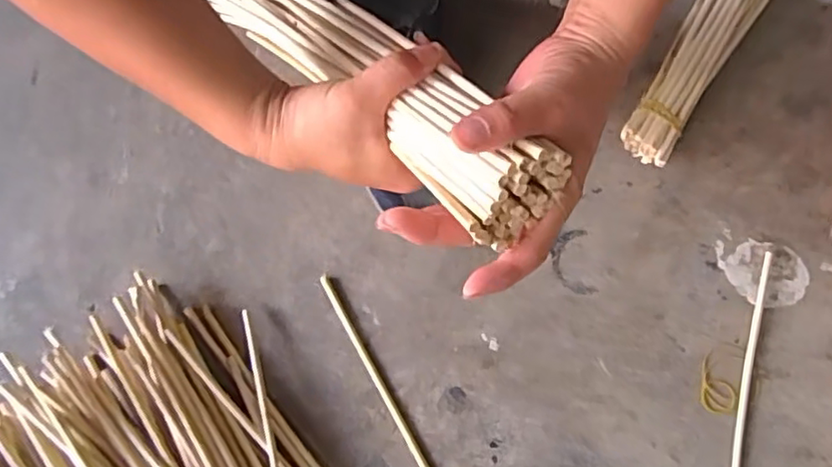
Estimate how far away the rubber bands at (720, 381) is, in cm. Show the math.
Opposite edges: (722, 347), (717, 414)
Actual size ≈ 6.0 cm
Apparent size = √((722 − 717)² + (414 − 347)²) = 67 px
Focal length ≈ 640 px
Depth = focal length × actual size ÷ apparent size = 640 × 6.0 ÷ 67 = 57.3 cm
